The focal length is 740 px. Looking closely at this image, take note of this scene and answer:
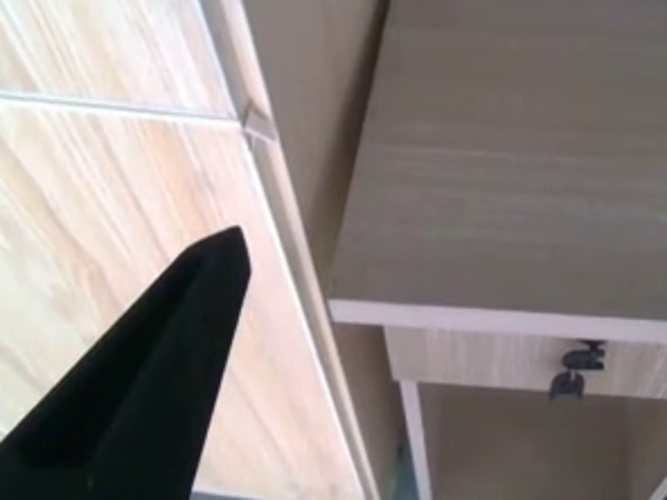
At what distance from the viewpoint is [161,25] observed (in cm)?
37.9

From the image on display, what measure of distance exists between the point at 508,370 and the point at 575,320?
0.338 feet

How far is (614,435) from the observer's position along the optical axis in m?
0.984

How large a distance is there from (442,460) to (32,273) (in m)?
0.596

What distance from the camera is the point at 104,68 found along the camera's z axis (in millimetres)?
415

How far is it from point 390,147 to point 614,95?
0.585ft

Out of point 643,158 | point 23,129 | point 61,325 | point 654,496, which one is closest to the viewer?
point 23,129

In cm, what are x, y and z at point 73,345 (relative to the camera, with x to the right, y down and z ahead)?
(-23.1, 8.8, 72.6)

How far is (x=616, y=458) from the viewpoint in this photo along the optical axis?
0.968 metres

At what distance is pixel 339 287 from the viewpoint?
48.4 cm

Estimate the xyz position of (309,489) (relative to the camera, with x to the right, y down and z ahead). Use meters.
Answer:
(-0.027, 0.321, 1.004)

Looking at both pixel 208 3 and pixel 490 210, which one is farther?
pixel 490 210

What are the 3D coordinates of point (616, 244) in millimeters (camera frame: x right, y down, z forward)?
(188, -4, 472)

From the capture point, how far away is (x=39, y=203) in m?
0.536

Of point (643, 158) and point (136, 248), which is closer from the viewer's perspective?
point (643, 158)

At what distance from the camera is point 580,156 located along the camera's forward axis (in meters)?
0.520

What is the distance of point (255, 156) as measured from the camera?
44.8cm

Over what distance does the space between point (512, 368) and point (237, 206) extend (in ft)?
0.740

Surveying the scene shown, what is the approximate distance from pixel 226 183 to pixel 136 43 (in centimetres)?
10.5

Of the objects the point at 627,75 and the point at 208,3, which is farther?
the point at 627,75

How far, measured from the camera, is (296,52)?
0.469 m

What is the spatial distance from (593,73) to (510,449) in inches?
23.46

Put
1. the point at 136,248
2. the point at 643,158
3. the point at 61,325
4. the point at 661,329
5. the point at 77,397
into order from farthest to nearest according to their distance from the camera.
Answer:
the point at 61,325, the point at 136,248, the point at 643,158, the point at 661,329, the point at 77,397
